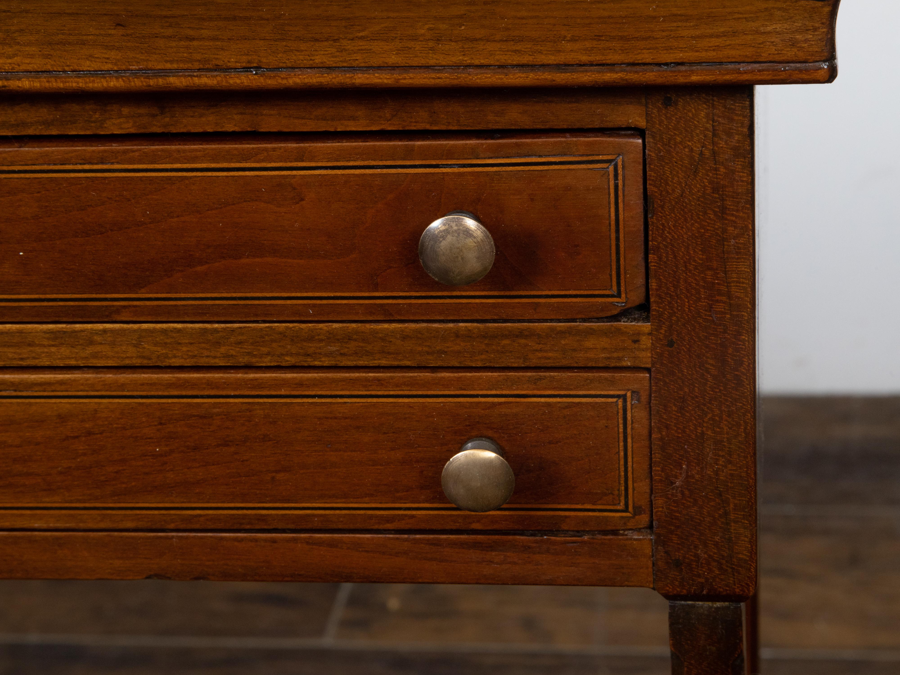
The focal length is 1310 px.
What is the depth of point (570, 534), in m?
0.528
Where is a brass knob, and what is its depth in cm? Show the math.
Location: (456, 249)
Endpoints: (419, 242), (493, 257)
Apparent size = √((493 - 419)² + (257 - 242)²) = 76 px
True size ≈ 2.8 cm
Distance = focal length × true size / apparent size = 1310 × 2.8 / 76 = 48.3 cm
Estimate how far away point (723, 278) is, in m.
0.497
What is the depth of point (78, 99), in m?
0.505
